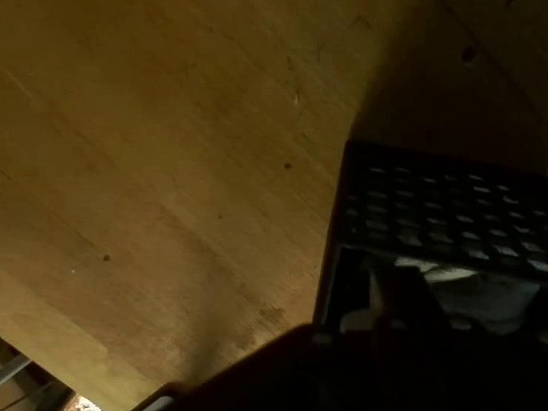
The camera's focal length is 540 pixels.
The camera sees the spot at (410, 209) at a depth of 26.3 cm.
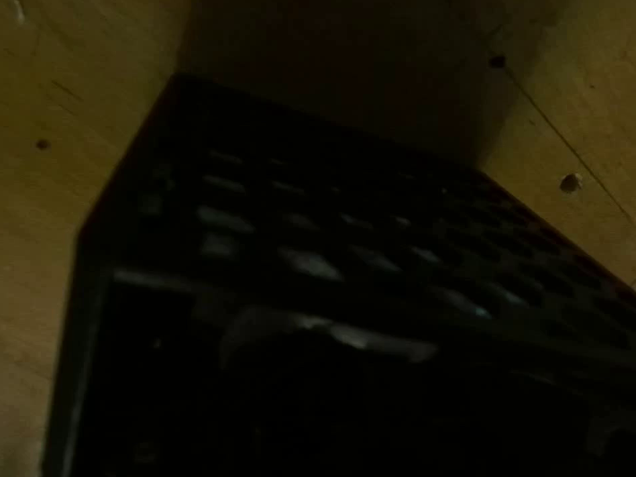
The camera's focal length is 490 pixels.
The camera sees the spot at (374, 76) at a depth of 19.0 cm.
